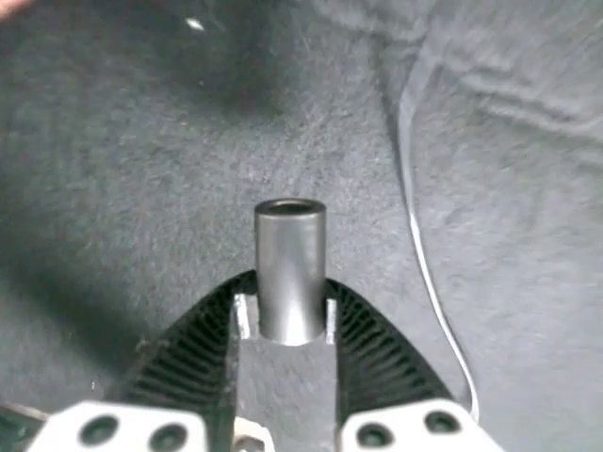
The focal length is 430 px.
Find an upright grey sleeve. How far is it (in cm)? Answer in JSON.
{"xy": [291, 265], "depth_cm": 10.9}
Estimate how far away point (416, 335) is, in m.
0.211
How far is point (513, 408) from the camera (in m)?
0.230
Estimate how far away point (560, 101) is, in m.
0.159
